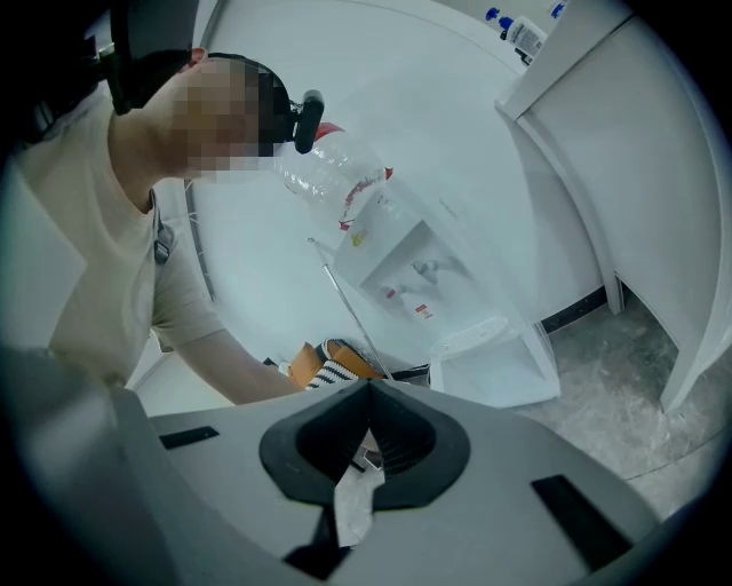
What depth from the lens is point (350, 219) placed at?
1.495 ft

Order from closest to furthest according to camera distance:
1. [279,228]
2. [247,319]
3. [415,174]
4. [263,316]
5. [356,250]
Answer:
1. [356,250]
2. [415,174]
3. [279,228]
4. [263,316]
5. [247,319]

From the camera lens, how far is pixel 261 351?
270.1 cm

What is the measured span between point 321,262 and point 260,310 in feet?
4.506

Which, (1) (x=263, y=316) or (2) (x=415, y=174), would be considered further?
(1) (x=263, y=316)

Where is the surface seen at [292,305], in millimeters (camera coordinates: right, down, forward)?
(-625, 82, 1324)

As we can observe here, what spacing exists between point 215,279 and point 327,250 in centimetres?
256.1

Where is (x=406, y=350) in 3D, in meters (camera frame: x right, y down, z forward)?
(0.230, 0.346, 1.024)

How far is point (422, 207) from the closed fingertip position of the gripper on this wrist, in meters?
0.290

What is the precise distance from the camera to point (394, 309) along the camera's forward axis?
0.473 meters

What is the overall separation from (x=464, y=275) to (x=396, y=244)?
0.162 meters

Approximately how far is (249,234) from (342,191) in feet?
3.491

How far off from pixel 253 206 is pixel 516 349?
62.90 inches

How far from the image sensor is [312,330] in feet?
4.610

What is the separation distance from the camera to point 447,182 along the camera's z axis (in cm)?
45.8

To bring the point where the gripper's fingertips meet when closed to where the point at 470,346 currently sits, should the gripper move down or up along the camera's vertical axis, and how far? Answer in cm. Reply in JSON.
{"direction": "down", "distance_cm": 7.1}

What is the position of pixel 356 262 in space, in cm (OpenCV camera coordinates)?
(-3.3, -8.0, 42.3)

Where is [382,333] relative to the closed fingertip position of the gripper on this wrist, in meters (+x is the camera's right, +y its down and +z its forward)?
(0.086, 0.181, 0.916)

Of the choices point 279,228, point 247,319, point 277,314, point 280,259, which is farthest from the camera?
point 247,319

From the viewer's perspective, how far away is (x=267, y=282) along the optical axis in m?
1.324

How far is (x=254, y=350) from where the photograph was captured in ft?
8.745

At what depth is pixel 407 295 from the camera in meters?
0.452

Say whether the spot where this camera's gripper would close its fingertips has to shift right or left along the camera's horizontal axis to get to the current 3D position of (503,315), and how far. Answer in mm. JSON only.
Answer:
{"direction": "right", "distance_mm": 307}

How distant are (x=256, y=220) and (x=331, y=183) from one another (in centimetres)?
87.3

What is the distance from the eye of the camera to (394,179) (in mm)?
273

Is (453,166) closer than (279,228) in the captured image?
Yes

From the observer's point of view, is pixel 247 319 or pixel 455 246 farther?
pixel 247 319
